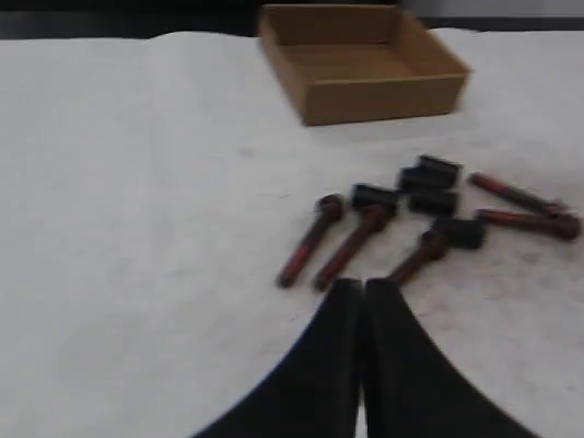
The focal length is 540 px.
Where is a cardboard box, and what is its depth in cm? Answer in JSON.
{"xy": [351, 64], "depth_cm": 52.8}
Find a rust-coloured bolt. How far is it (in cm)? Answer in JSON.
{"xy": [329, 207], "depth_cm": 33.9}
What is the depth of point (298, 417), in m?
0.068
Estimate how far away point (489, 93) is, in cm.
52.6
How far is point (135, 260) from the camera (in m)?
0.294
